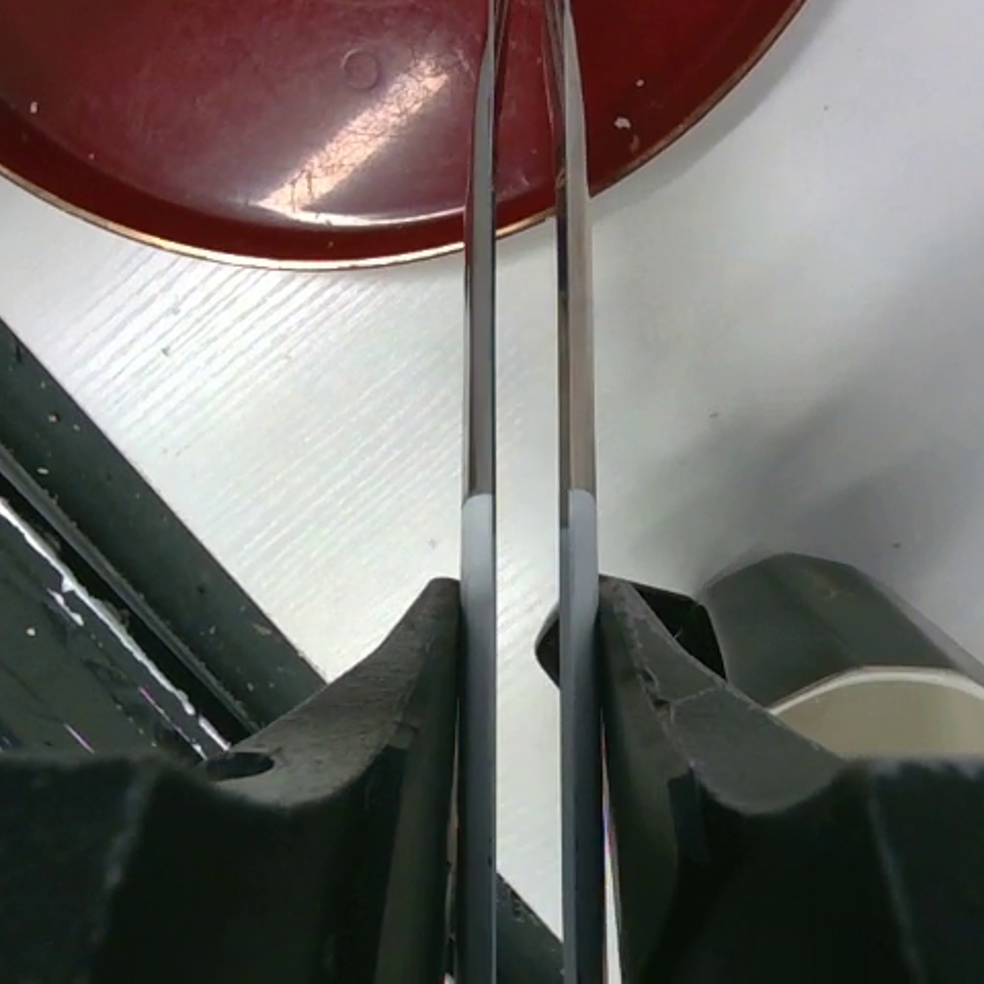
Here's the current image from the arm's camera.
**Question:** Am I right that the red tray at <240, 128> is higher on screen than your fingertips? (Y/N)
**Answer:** Y

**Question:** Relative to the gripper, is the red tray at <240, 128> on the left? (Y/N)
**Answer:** Y

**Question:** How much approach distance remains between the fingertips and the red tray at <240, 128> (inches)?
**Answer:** 6.1

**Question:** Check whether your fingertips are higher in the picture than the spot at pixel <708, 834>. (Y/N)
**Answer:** Y

